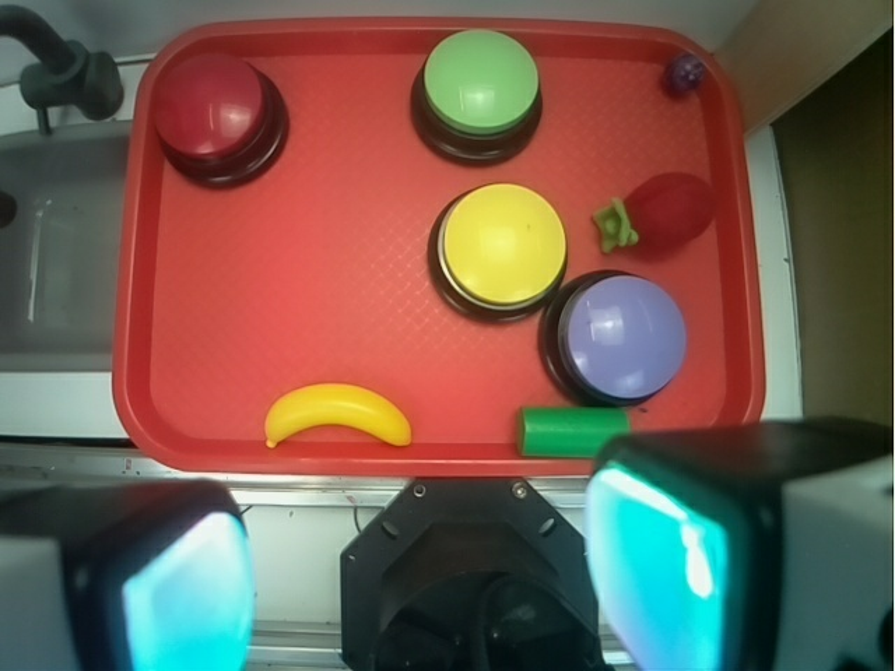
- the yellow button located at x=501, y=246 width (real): 7.0 cm
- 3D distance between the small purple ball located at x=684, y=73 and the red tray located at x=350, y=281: 26.2 cm
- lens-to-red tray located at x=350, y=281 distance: 29.5 cm
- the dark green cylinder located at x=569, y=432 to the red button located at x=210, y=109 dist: 28.6 cm
